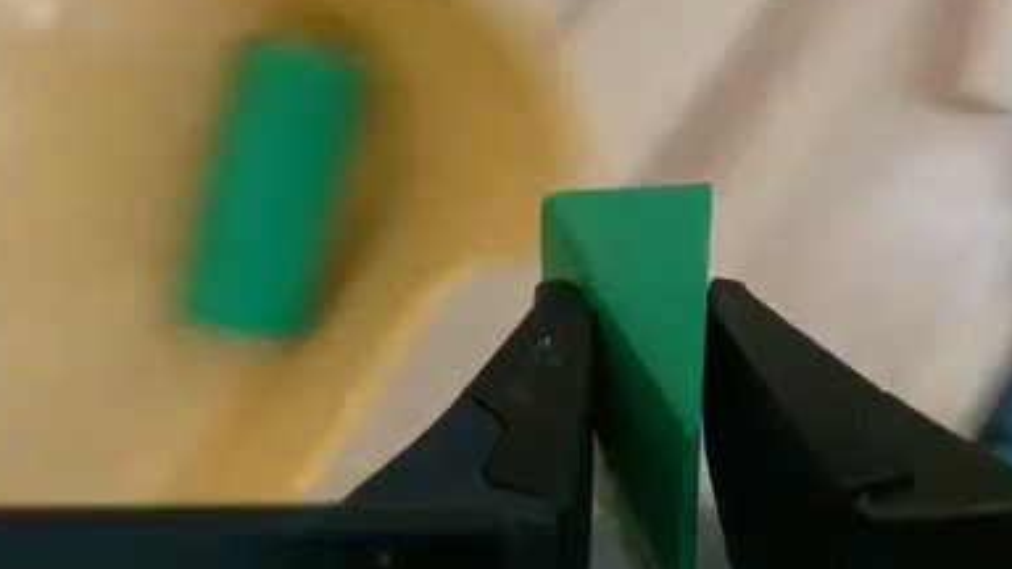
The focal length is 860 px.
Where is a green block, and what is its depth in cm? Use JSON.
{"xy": [633, 349], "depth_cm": 8.9}
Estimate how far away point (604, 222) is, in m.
0.098
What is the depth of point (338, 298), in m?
0.195
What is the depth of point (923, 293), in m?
0.313
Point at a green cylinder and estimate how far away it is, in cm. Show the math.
Location: (270, 185)
Edges: (241, 335), (306, 41)
Apparent size = √((306 - 241)² + (335 - 41)²) = 301 px
Real size ≈ 6.3 cm
Depth = focal length · real size / apparent size = 860 · 6.3 / 301 = 18.0 cm
